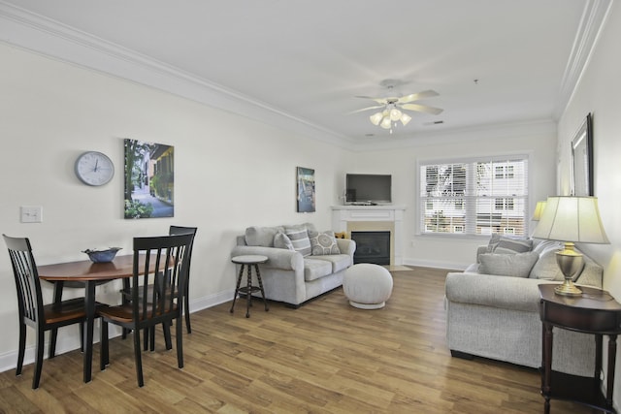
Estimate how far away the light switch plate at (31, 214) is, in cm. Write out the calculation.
Edges: (19, 214), (42, 214)
Physical size ≈ 18.3 cm
Size in the image = 42 − 19 = 23 px
Focal length ≈ 350 px
Depth = focal length × physical size / size in the image = 350 × 18.3 / 23 = 278.5 cm
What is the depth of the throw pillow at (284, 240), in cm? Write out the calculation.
Edges: (273, 244), (292, 244)
Physical size ≈ 26.1 cm
Size in the image = 292 − 273 = 19 px
Depth = focal length × physical size / size in the image = 350 × 26.1 / 19 = 480.8 cm
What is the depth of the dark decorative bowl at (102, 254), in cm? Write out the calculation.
Edges: (82, 251), (121, 248)
Physical size ≈ 32.1 cm
Size in the image = √((121 − 82)² + (251 − 248)²) = 39 px
Depth = focal length × physical size / size in the image = 350 × 32.1 / 39 = 288.1 cm
